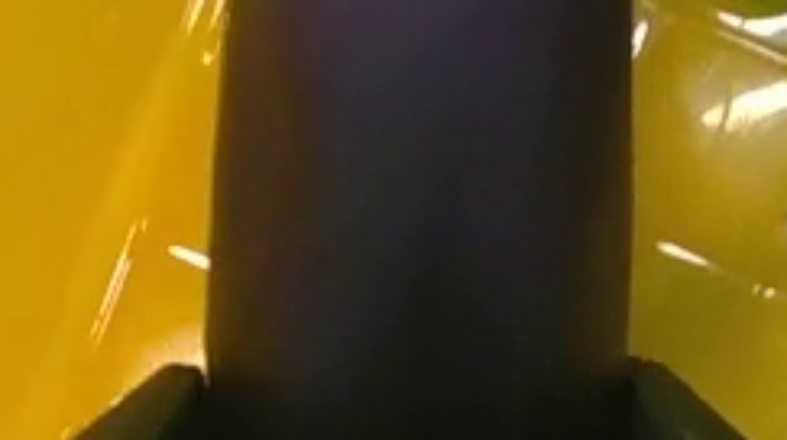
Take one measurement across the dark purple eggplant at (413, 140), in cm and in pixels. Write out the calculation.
Physical size ≈ 3.9 cm
Endpoints: (217, 138), (628, 143)
Apparent size = √((628 − 217)² + (143 − 138)²) = 411 px
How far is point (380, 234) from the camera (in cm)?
11.0
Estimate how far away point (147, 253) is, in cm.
17.2
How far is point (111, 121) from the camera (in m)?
0.160
